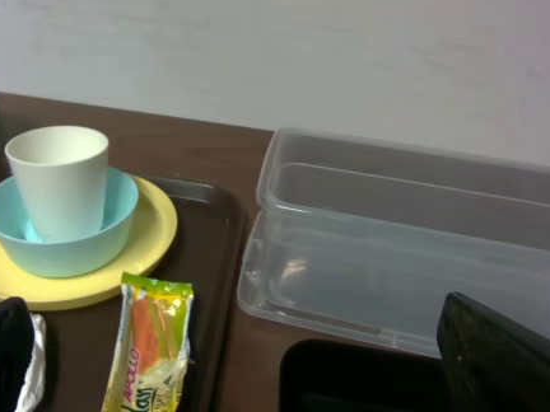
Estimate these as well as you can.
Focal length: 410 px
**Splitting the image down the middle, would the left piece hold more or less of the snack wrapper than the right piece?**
more

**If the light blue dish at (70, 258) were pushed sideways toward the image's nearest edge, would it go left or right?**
left

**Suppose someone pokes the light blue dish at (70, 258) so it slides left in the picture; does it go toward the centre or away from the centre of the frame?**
away from the centre

